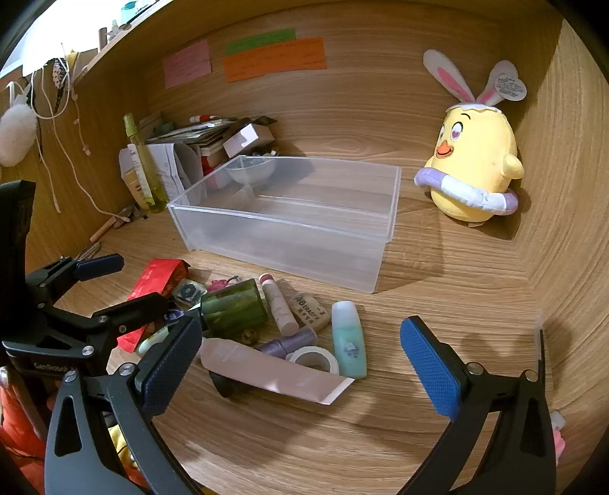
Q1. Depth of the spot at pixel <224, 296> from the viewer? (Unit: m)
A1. 0.190

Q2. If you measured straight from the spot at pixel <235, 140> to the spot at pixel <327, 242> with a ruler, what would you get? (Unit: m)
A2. 0.305

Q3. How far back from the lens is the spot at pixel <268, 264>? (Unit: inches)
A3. 10.3

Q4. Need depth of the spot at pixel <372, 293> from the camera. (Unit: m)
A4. 0.224

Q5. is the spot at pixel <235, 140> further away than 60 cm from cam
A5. No.

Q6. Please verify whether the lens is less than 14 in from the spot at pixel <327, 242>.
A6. Yes.

